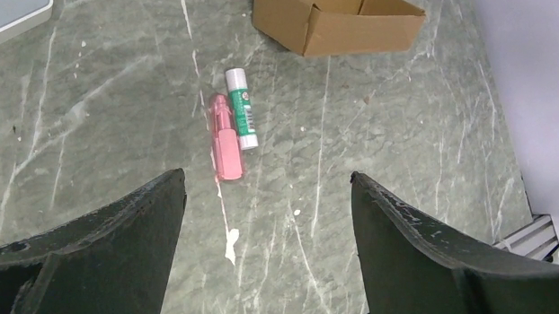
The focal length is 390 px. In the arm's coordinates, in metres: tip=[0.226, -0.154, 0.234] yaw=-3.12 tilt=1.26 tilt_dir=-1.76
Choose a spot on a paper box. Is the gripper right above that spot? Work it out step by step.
Paper box: at (330, 16)
Where the gripper would land: (124, 218)
Gap right in the picture ≈ 0.130 m
Gap up in the picture ≈ 0.184 m
Picture right, in the arm's axes = (cos(yaw), sin(yaw)) = (cos(-3.12), sin(-3.12)) = (-1.000, -0.022)
Picture up, in the arm's axes = (-sin(yaw), cos(yaw)) = (0.022, -1.000)
Move = gap right * picture right + gap up * picture up = 0.130 * (-1.000, -0.022) + 0.184 * (0.022, -1.000) = (-0.126, -0.187) m
New position = tip + move = (0.226, -0.154) + (-0.126, -0.187) = (0.100, -0.341) m
Length of the move = sqrt((-0.126)^2 + (-0.187)^2) = 0.225 m
Lined up (within 0.02 m)? 0.225 >= 0.02, so no
